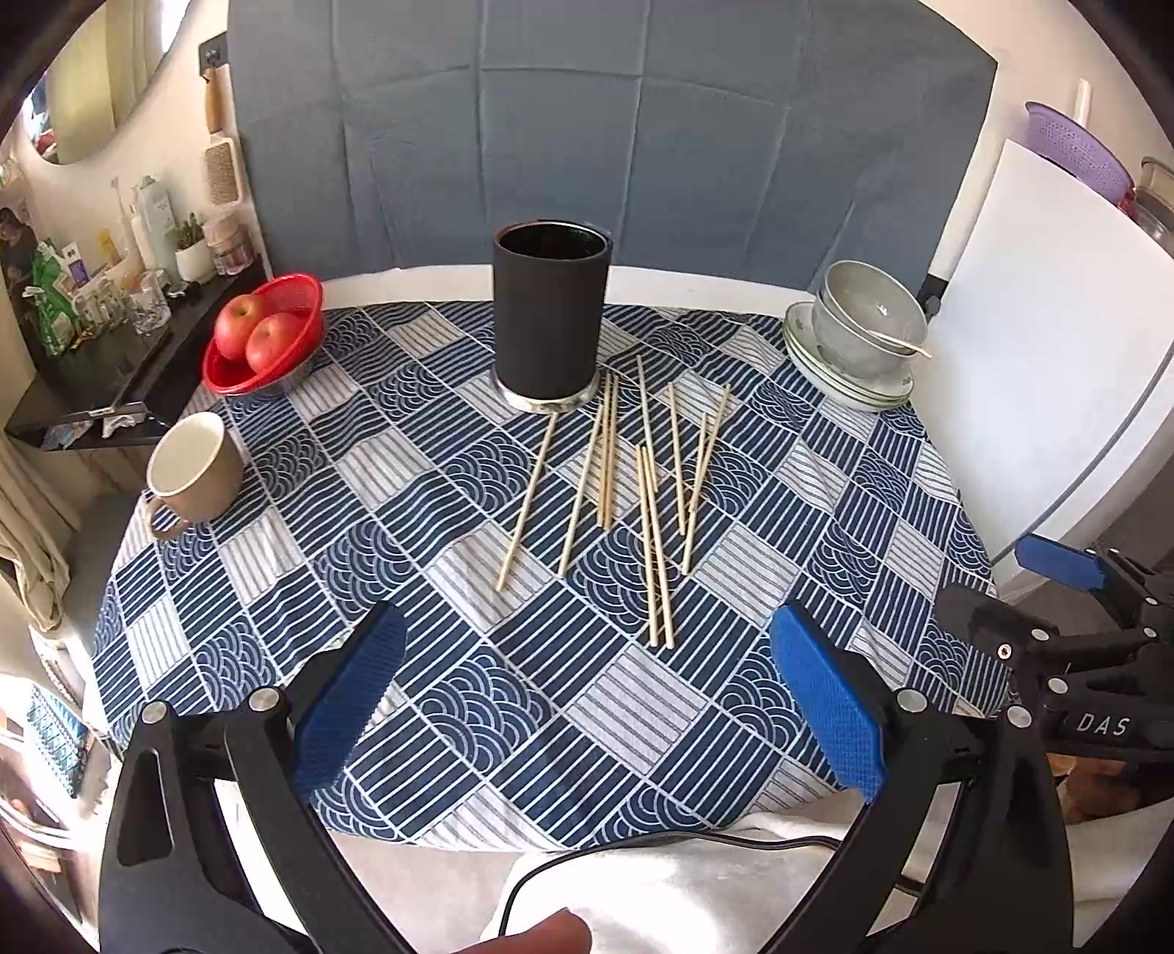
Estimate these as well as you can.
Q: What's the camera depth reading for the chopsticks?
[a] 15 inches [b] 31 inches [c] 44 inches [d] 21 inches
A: a
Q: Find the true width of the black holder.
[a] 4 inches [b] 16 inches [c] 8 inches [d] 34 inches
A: a
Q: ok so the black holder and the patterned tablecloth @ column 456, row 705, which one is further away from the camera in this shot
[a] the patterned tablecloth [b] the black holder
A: b
